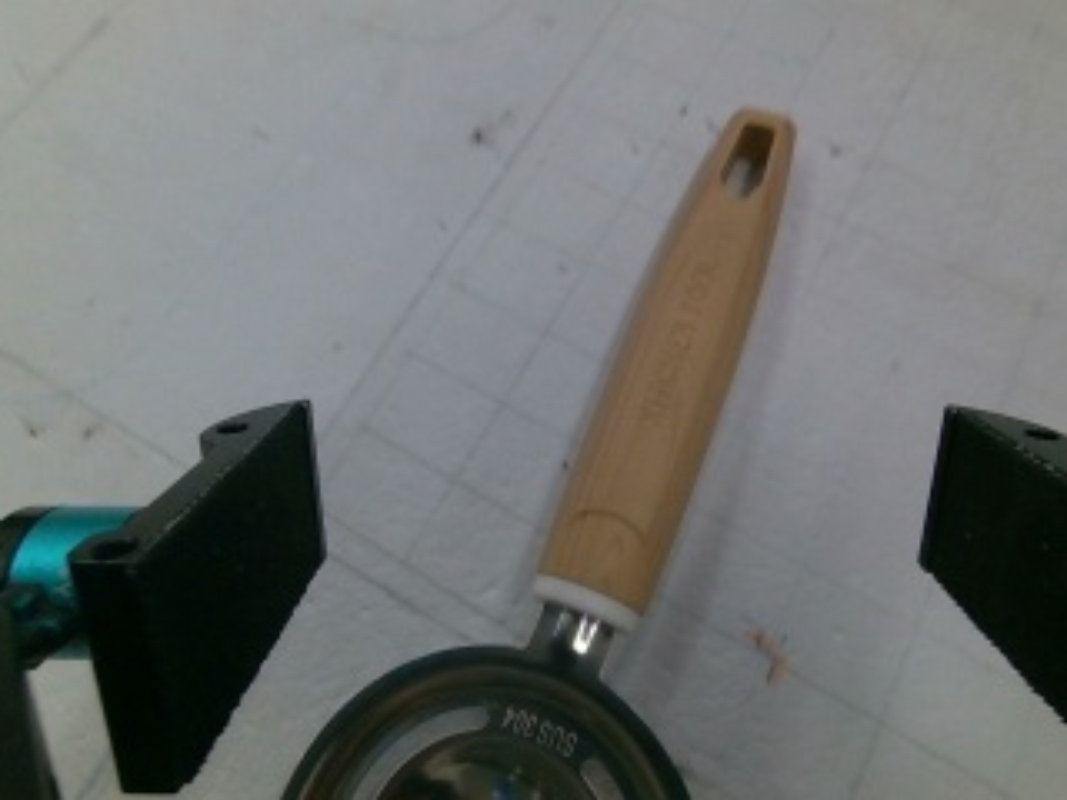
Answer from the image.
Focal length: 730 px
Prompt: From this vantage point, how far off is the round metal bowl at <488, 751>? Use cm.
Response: Depth: 12.7 centimetres.

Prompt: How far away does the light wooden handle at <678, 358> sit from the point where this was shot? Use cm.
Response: Maybe 14.3 centimetres.

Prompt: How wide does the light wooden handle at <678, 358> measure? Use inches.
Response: Around 0.9 inches across.

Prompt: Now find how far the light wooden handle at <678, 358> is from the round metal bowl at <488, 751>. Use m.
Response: Around 0.080 metres, point to point.

